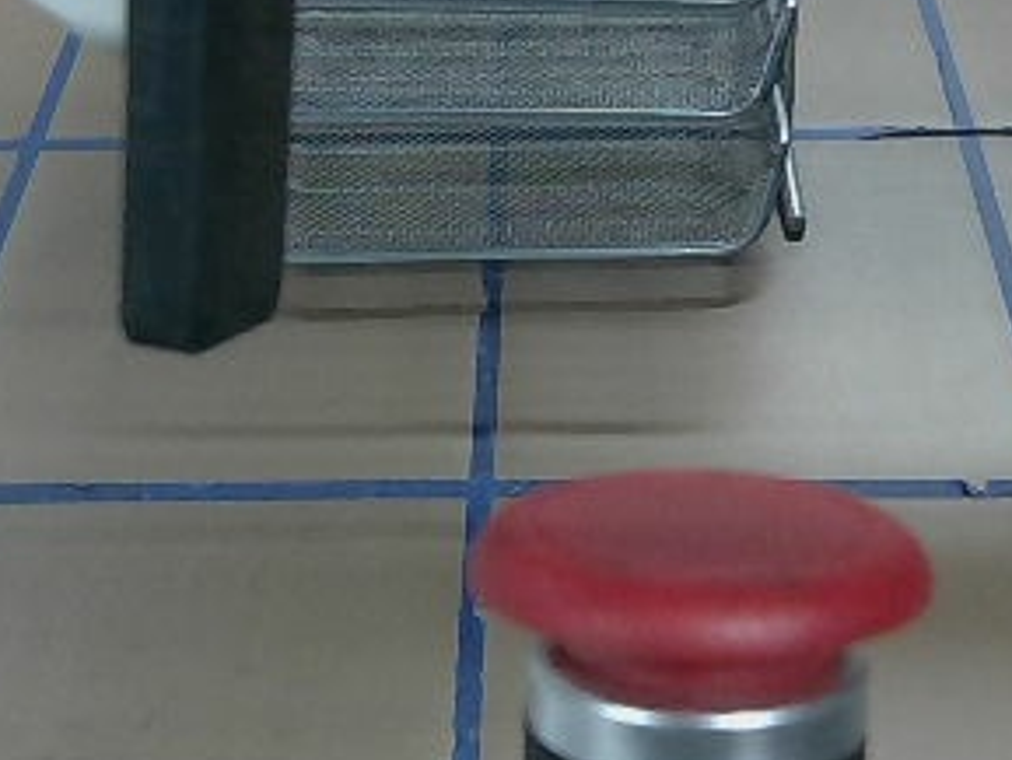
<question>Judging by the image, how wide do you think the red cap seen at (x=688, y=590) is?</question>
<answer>about 1.5 inches</answer>
